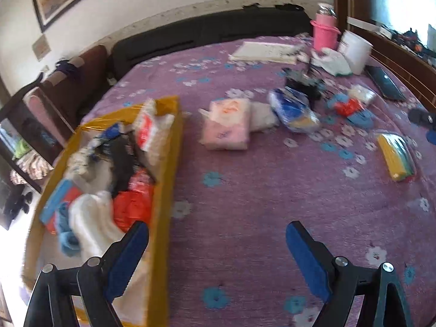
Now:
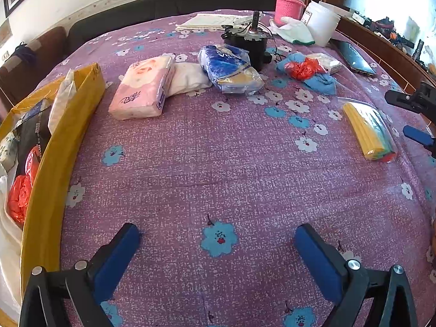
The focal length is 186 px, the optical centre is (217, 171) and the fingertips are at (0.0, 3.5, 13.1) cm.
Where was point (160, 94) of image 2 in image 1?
[248, 133]
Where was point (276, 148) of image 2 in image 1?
[331, 176]
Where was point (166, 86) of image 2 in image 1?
[249, 125]
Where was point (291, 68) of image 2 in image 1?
[338, 108]
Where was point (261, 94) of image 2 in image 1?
[317, 132]
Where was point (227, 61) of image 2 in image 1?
[294, 106]
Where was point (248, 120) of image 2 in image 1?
[311, 154]
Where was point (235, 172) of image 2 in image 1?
[307, 193]
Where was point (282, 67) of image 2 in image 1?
[331, 106]
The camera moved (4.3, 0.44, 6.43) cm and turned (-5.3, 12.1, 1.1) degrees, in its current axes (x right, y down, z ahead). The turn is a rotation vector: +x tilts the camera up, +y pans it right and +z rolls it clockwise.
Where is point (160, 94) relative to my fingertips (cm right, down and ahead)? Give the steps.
Match in image 1: (248, 133)
Lens distortion: too large to triangulate
Depth by eye ~ 15.9 cm
Right of the camera ~ -5.4 cm
Down from the camera ~ -7.3 cm
Offset = (right, down, depth) - fingertips = (-5.4, -7.3, 15.9) - (0.0, 3.5, 13.1) = (-5.4, -10.8, 2.8) cm
Would the fingertips close on that exact spot? no
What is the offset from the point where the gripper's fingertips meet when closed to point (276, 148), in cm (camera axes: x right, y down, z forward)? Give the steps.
Match in image 1: (331, 176)
Lens distortion: too large to triangulate
Depth by eye ~ 15.1 cm
Right of the camera ~ 5.0 cm
Down from the camera ~ -2.0 cm
Offset = (right, down, depth) - fingertips = (5.0, -2.0, 15.1) - (0.0, 3.5, 13.1) = (5.0, -5.5, 2.0) cm
Would the fingertips close on that exact spot? no
